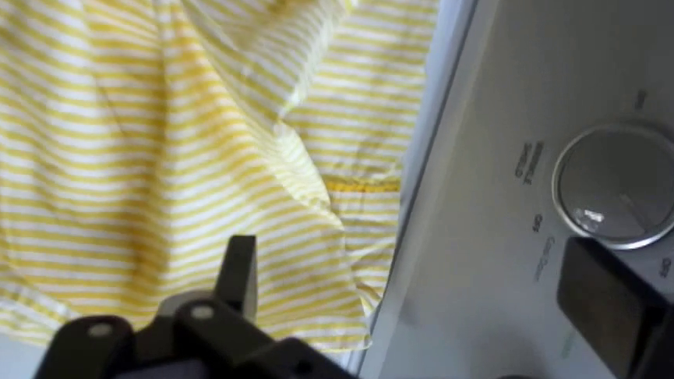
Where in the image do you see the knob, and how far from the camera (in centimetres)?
(622, 185), 33.1 cm

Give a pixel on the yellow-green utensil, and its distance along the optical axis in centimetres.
I can't tell, because I don't see any yellow-green utensil.

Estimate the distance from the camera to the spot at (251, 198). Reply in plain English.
35.8 cm from the camera.

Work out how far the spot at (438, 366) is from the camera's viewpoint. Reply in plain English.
I'd estimate 40.0 cm.

